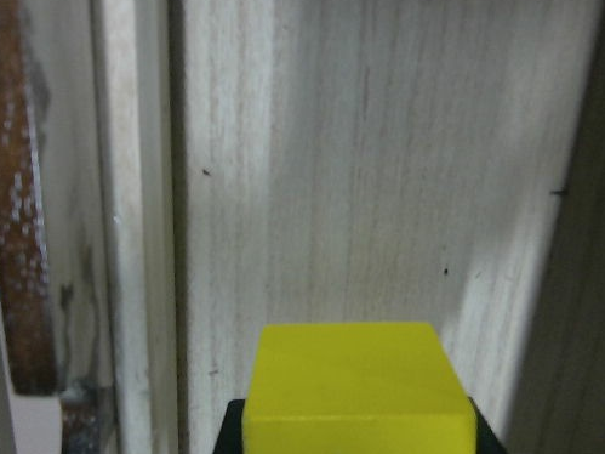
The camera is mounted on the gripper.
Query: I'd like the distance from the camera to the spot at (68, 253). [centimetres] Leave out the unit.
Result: 11
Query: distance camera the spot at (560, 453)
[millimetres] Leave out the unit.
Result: 209
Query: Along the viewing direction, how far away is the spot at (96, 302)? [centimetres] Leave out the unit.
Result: 12
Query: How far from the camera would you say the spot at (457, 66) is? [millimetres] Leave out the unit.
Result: 161
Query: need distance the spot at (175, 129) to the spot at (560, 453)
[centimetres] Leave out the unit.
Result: 18
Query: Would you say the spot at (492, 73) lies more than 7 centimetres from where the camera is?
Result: Yes
